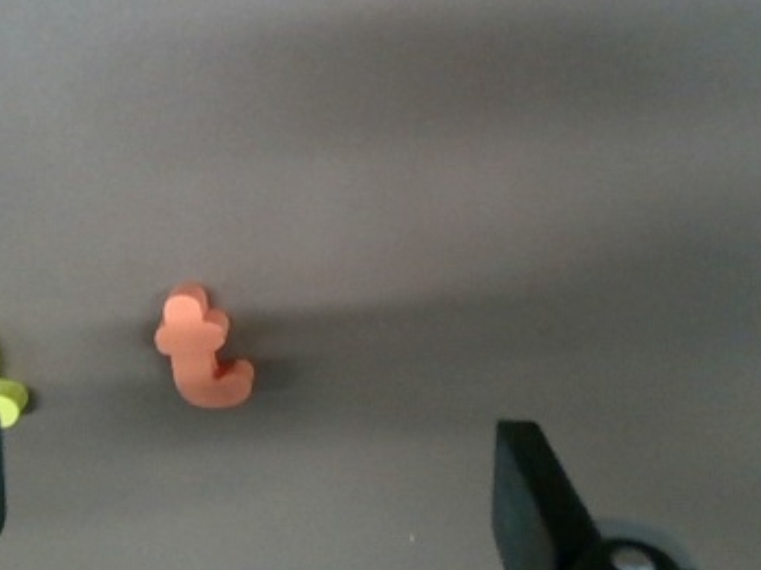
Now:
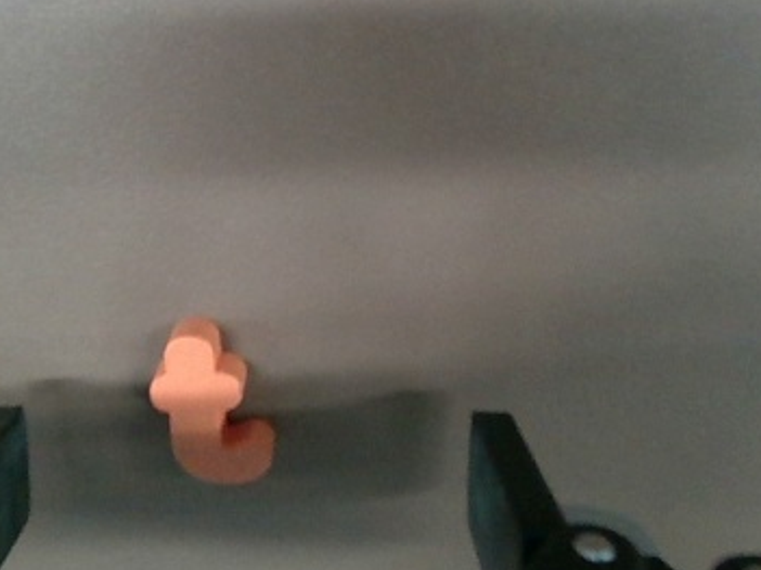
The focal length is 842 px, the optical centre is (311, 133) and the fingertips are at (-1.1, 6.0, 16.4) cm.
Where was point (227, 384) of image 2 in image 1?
[213, 331]
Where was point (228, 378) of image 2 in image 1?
[214, 326]
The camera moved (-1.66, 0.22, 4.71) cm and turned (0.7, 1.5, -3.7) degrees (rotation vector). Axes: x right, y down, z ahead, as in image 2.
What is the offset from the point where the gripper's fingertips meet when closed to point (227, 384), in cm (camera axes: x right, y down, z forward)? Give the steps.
Match in image 1: (213, 331)
Lens distortion: small
With the camera's turn undone = (213, 331) rotated by (-0.7, -1.5, 3.7) degrees = (177, 335)
Parallax in x = 177 - 227 = -50 px
Pixels from centre = 177 - 311 = -134 px
Depth = (focal length * move right - pixels from centre * move ahead) / parallax = (842 * (-1.66) - (-134) * 4.71) / (-50) = (-1397.72 - (-631.14)) / (-50) = -766.58 / (-50) = 15.3 cm
Right of the camera = (x - centre x) * depth / focal length = (227 - 311) * 15.3 / 842 = -1.5 cm
Down from the camera = (y - centre y) * depth / focal length = (384 - 133) * 15.3 / 842 = 4.6 cm
From the fingertips = (right, down, depth) - fingertips = (-1.5, 4.6, 15.3) - (-1.1, 6.0, 16.4) = (-0.4, -1.4, -1.1) cm
Would the fingertips close on that exact spot? maybe
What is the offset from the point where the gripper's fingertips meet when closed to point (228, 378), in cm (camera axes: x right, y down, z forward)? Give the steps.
Match in image 1: (214, 326)
Lens distortion: small
With the camera's turn undone = (214, 326) rotated by (-0.7, -1.5, 3.7) degrees = (179, 330)
Parallax in x = 179 - 228 = -49 px
Pixels from centre = 179 - 311 = -132 px
Depth = (focal length * move right - pixels from centre * move ahead) / parallax = (842 * (-1.66) - (-132) * 4.71) / (-49) = (-1397.72 - (-621.72)) / (-49) = -776 / (-49) = 15.8 cm
Right of the camera = (x - centre x) * depth / focal length = (228 - 311) * 15.8 / 842 = -1.6 cm
Down from the camera = (y - centre y) * depth / focal length = (378 - 133) * 15.8 / 842 = 4.6 cm
From the fingertips = (right, down, depth) - fingertips = (-1.6, 4.6, 15.8) - (-1.1, 6.0, 16.4) = (-0.5, -1.4, -0.6) cm
Would the fingertips close on that exact spot? maybe
